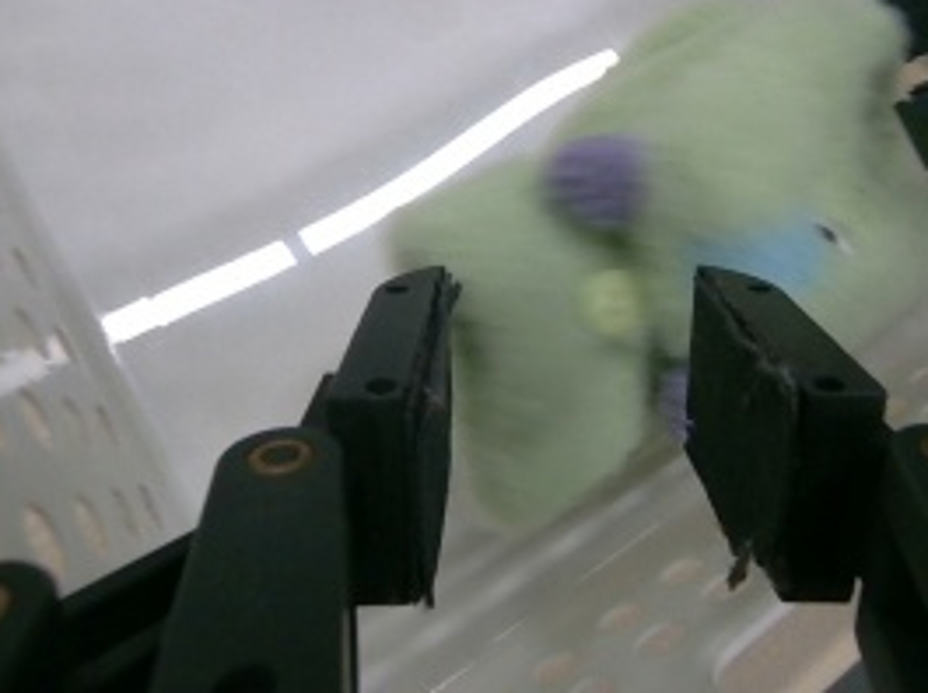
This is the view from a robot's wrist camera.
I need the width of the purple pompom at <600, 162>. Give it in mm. 15 mm
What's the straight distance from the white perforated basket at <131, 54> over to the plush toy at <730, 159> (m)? 0.126 m
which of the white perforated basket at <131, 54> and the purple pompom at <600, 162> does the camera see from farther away The white perforated basket
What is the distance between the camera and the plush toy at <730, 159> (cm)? 12.8 cm
